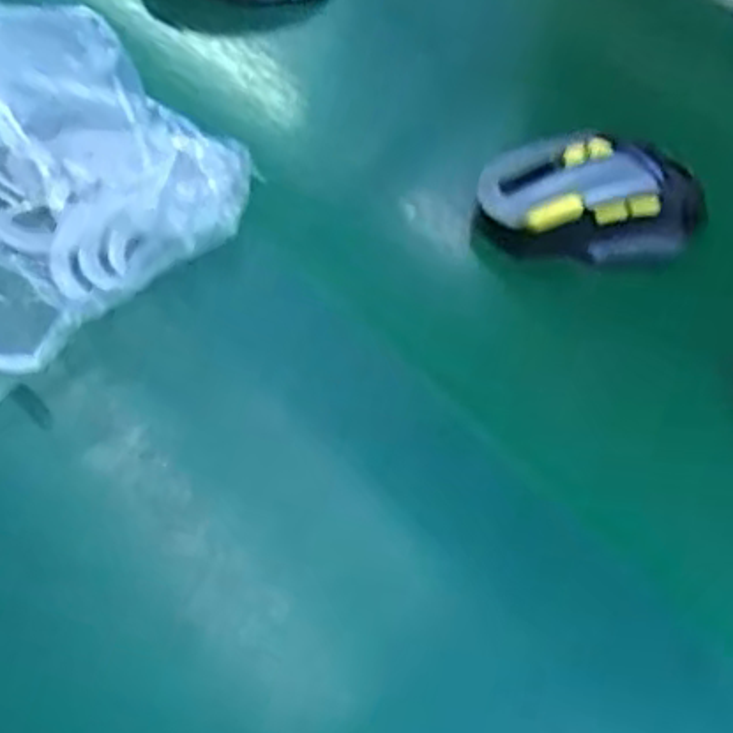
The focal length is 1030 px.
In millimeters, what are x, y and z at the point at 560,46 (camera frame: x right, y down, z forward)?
(141, -228, 761)

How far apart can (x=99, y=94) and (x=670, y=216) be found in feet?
0.877

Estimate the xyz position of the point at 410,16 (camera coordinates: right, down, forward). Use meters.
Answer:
(0.036, -0.270, 0.833)

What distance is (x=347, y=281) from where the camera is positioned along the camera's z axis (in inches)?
19.33

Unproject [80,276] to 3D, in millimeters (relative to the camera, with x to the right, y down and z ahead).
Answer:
(-121, -37, 450)

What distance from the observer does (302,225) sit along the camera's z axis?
506 millimetres

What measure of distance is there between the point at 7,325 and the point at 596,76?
0.454 m

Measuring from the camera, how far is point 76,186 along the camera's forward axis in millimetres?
480

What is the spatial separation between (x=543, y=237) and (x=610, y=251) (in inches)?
1.44

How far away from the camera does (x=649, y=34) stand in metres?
0.695

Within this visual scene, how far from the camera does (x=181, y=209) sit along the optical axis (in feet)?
1.541

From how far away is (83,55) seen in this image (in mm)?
456

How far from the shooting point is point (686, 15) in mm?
690

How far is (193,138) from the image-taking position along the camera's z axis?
498 millimetres

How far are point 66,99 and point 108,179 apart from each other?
0.037 metres

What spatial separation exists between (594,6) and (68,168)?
1.367ft

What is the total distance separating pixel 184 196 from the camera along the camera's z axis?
470 mm

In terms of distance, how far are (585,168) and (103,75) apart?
223 millimetres
